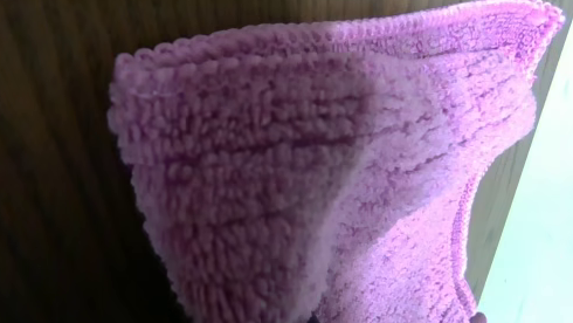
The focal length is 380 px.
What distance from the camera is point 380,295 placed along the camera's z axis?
0.124 metres

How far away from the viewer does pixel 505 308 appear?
0.555 meters

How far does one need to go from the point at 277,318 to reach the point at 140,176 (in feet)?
0.111

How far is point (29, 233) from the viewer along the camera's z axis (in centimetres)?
5.1

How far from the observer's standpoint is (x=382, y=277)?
0.402 feet

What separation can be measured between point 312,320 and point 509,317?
2.006ft

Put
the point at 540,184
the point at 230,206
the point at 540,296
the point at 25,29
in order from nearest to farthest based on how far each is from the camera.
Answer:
the point at 25,29 < the point at 230,206 < the point at 540,184 < the point at 540,296

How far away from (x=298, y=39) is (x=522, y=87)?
10.0cm

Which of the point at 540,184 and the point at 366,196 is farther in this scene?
the point at 540,184

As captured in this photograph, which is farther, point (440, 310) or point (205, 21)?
point (440, 310)

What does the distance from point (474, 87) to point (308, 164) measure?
7.3 centimetres

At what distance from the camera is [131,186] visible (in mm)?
62

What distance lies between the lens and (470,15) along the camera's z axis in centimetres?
11.3

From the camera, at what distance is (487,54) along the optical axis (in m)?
0.122

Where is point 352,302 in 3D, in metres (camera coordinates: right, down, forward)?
(0.019, 0.042, 0.113)

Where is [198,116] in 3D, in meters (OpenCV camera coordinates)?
(-0.015, -0.007, 0.062)

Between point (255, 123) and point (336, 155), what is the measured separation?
1.9 centimetres

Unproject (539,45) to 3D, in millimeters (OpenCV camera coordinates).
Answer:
(87, -40, 136)

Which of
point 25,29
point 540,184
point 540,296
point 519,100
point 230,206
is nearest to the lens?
point 25,29

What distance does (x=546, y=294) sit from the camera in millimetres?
511

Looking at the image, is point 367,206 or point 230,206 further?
point 367,206

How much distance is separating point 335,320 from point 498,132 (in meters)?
0.083

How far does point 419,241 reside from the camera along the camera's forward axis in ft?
0.440
